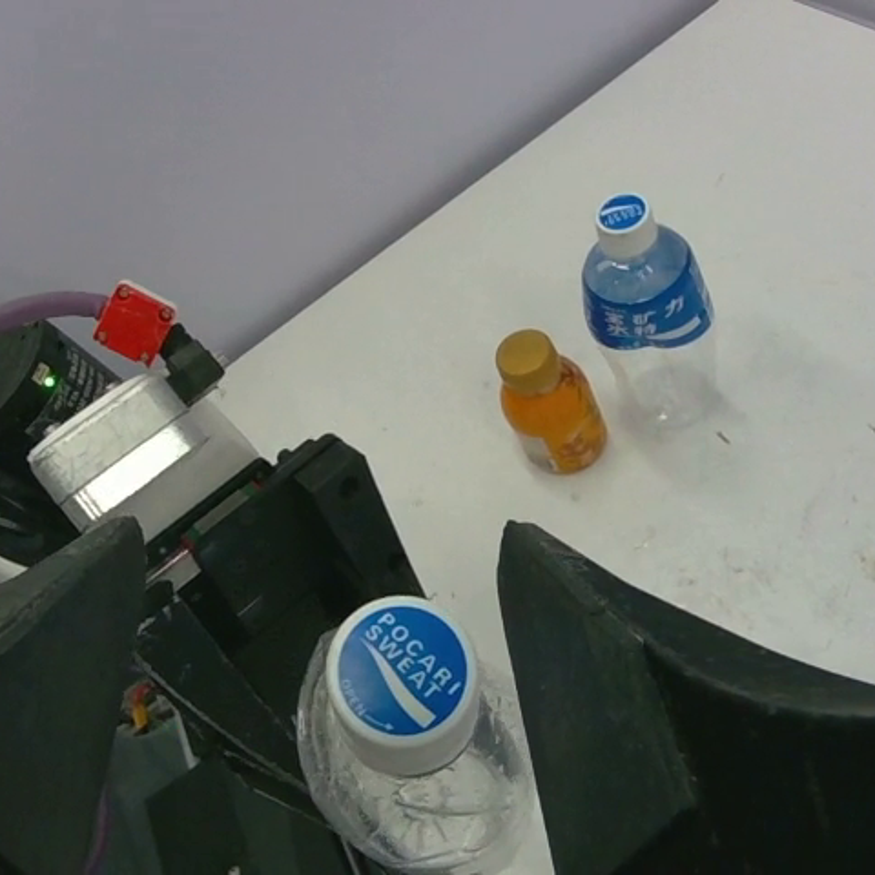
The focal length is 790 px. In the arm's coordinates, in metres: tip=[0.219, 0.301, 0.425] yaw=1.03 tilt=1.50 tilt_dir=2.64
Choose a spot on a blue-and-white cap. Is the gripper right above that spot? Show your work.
Blue-and-white cap: at (401, 673)
Going straight down, the gripper lands at: (654, 846)
Gap right in the image: about 0.005 m (measured in the arm's xy plane; from this camera angle, the point appears left of the landing spot)
Gap up in the image: about -0.019 m (measured in the arm's xy plane; from this camera angle, the point appears above the landing spot)
Image right, in the arm's axes = (cos(yaw), sin(yaw)) = (cos(1.03), sin(1.03)) = (0.515, 0.857)
Image up, in the arm's axes = (-sin(yaw), cos(yaw)) = (-0.857, 0.515)
Move = gap right * image right + gap up * image up = 0.005 * (0.515, 0.857) + (-0.019) * (-0.857, 0.515) = (0.019, -0.006) m
New position = tip + move = (0.219, 0.301) + (0.019, -0.006) = (0.238, 0.295) m
Distance to move = sqrt(0.019^2 + (-0.006)^2) = 0.01992 m
Lined up (within 0.02 m)? 0.01992 < 0.02, so yes
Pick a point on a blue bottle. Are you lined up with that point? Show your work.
Blue bottle: at (644, 287)
Going straight down, the gripper lands at: (654, 846)
Gap right in the image: about 0.078 m
Gap up in the image: about 0.267 m
Image right, in the arm's axes = (cos(yaw), sin(yaw)) = (cos(1.03), sin(1.03)) = (0.515, 0.857)
Image up, in the arm's axes = (-sin(yaw), cos(yaw)) = (-0.857, 0.515)
Move = gap right * image right + gap up * image up = 0.078 * (0.515, 0.857) + 0.267 * (-0.857, 0.515) = (-0.189, 0.204) m
New position = tip + move = (0.219, 0.301) + (-0.189, 0.204) = (0.030, 0.505) m
Distance to move = sqrt((-0.189)^2 + 0.204^2) = 0.278 m
Lined up (within 0.02 m)? 0.278 >= 0.02, so no
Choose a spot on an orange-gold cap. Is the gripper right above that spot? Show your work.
Orange-gold cap: at (525, 354)
Going straight down, the gripper lands at: (654, 846)
Gap right in the image: about -0.003 m
Gap up in the image: about 0.283 m
Image right, in the arm's axes = (cos(yaw), sin(yaw)) = (cos(1.03), sin(1.03)) = (0.515, 0.857)
Image up, in the arm's axes = (-sin(yaw), cos(yaw)) = (-0.857, 0.515)
Move = gap right * image right + gap up * image up = -0.003 * (0.515, 0.857) + 0.283 * (-0.857, 0.515) = (-0.244, 0.143) m
New position = tip + move = (0.219, 0.301) + (-0.244, 0.143) = (-0.025, 0.444) m
Distance to move = sqrt((-0.244)^2 + 0.143^2) = 0.283 m
Lined up (within 0.02 m)? 0.283 >= 0.02, so no
